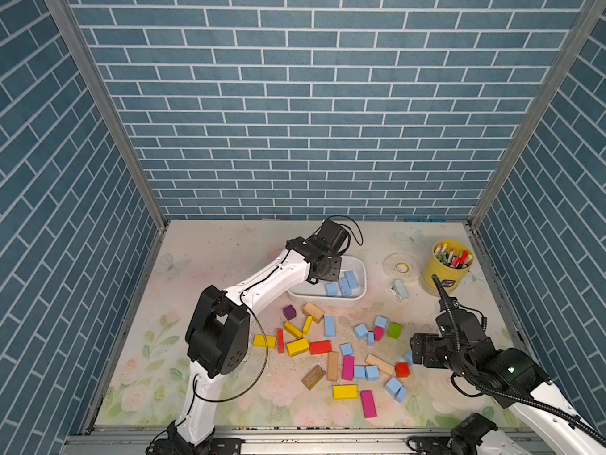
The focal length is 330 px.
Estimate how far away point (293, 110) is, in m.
0.938
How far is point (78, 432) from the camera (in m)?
0.821
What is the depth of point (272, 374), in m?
0.875
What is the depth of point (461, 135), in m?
1.002
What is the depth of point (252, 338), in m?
0.936
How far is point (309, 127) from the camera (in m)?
0.973
